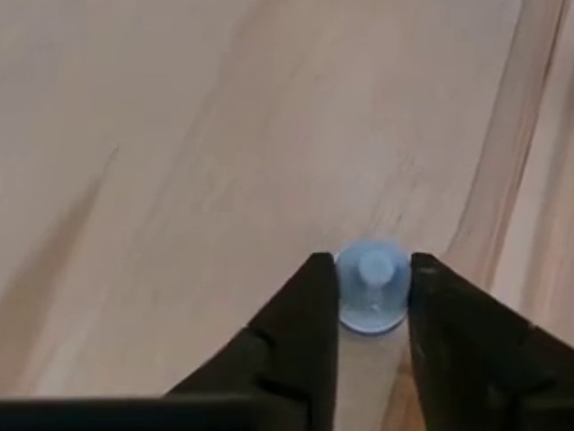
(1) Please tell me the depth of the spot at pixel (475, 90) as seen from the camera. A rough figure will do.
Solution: 0.15m
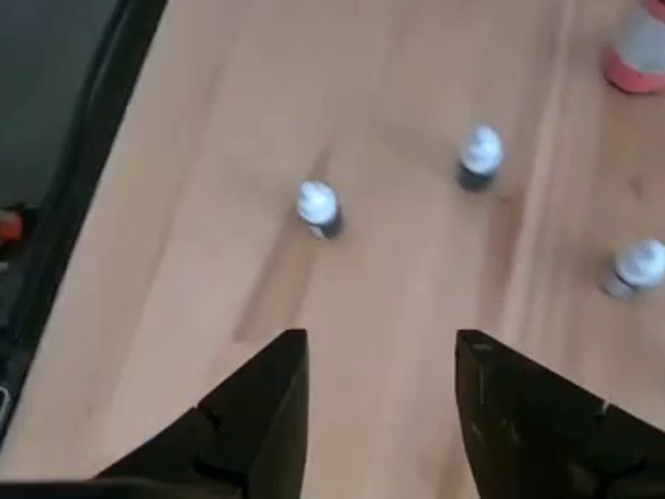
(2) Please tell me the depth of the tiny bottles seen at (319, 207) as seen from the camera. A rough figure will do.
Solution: 0.28m
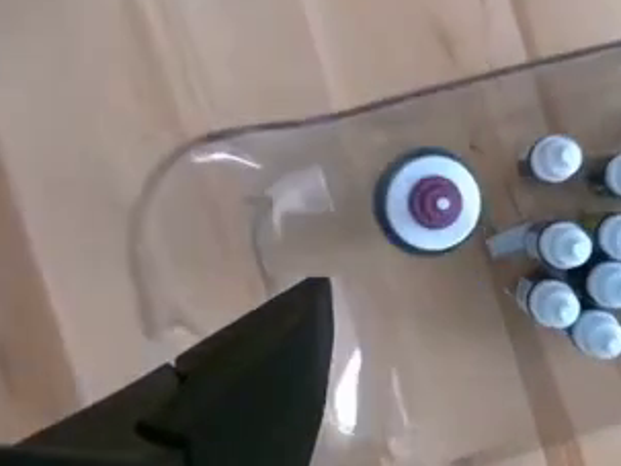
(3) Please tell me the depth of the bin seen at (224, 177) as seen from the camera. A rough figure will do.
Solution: 0.29m
